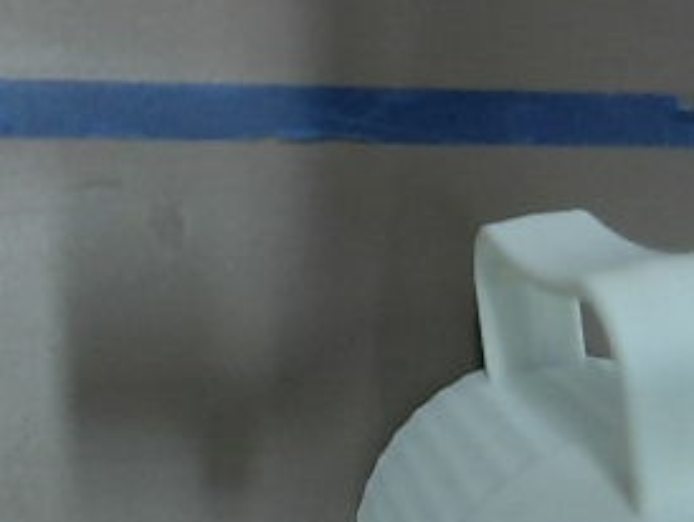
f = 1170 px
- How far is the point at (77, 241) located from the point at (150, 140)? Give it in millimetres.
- 22 millimetres
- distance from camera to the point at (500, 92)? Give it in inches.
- 8.4 inches
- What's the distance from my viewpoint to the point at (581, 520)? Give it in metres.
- 0.145 metres
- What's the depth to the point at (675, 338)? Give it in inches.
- 5.4 inches
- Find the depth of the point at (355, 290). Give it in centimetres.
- 21.6 centimetres
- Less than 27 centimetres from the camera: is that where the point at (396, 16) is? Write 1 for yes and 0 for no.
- 1
